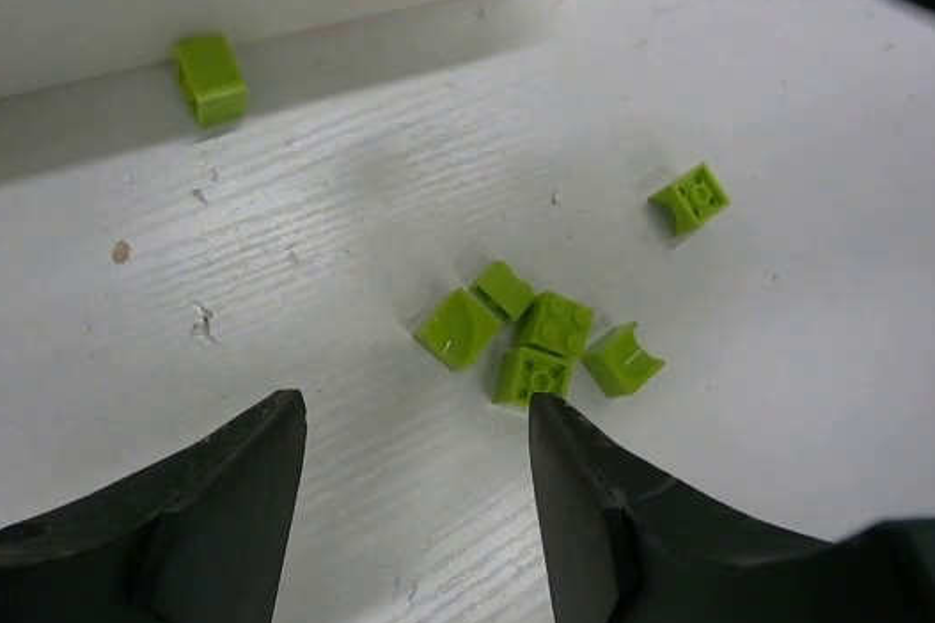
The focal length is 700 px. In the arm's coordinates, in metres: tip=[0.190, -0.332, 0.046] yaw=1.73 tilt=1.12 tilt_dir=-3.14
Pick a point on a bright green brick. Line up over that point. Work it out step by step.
Bright green brick: at (616, 361)
Spot straight below the gripper: (386, 421)
Offset right in the picture: about 0.065 m
Offset up in the picture: about 0.017 m
Picture right, in the arm's axes = (cos(yaw), sin(yaw)) = (cos(1.73), sin(1.73)) = (-0.159, 0.987)
Picture up, in the arm's axes = (-sin(yaw), cos(yaw)) = (-0.987, -0.159)
Move = offset right * picture right + offset up * picture up = 0.065 * (-0.159, 0.987) + 0.017 * (-0.987, -0.159) = (-0.027, 0.061) m
Goal = tip + move = (0.190, -0.332) + (-0.027, 0.061) = (0.163, -0.271) m
Length of the move = sqrt((-0.027)^2 + 0.061^2) = 0.067 m
Already lined up (within 0.02 m)? 0.067 >= 0.02, so no
